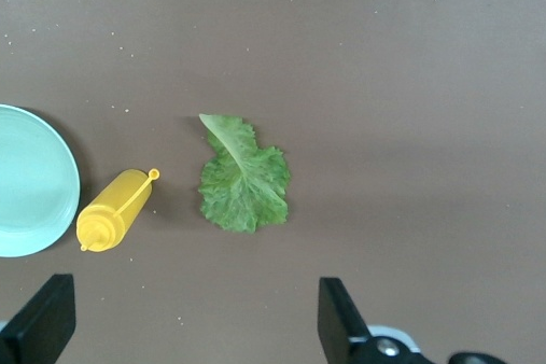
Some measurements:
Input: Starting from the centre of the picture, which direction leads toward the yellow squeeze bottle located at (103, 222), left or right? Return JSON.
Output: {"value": "left"}
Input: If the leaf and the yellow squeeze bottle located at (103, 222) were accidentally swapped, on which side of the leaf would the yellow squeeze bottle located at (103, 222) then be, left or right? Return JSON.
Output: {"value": "right"}
